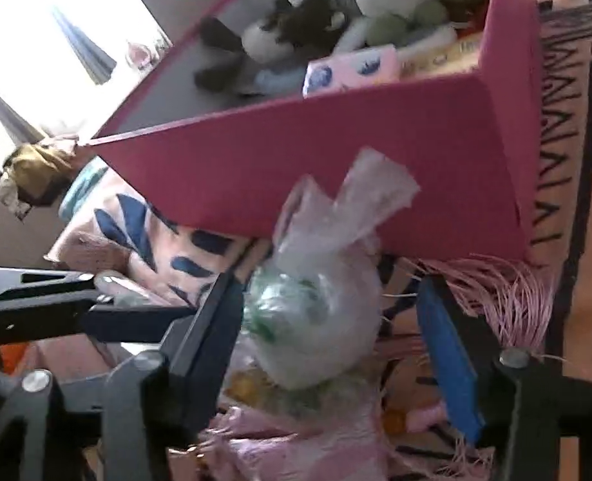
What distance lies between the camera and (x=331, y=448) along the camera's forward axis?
0.452 ft

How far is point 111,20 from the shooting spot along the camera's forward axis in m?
2.08

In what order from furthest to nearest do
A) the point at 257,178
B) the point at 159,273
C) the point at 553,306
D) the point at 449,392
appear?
1. the point at 159,273
2. the point at 257,178
3. the point at 553,306
4. the point at 449,392

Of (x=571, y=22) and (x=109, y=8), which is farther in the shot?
(x=109, y=8)

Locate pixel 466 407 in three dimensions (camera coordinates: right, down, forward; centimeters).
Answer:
(3.4, 3.6, 7.2)

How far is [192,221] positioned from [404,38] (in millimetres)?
210

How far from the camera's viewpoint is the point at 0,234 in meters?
1.70

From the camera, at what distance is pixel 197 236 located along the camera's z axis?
310 mm

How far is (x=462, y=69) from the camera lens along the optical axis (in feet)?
0.47

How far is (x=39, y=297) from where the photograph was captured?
16.3cm

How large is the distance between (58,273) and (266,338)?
0.13m

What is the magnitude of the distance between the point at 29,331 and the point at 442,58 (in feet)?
0.75

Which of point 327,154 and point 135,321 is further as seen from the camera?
point 135,321

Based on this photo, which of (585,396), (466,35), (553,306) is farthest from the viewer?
(466,35)

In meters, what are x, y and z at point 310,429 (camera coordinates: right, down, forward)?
(0.004, 0.077, 0.148)

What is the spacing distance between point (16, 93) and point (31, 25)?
0.43m

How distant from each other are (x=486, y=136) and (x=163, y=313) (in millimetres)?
147

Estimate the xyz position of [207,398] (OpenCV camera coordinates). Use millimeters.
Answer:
(-21, 38, 88)

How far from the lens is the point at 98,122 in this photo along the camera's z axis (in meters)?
2.08

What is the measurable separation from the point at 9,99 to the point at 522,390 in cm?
259.5

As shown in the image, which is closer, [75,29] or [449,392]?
[449,392]

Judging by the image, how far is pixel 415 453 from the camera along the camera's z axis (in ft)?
0.46

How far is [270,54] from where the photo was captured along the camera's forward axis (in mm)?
323
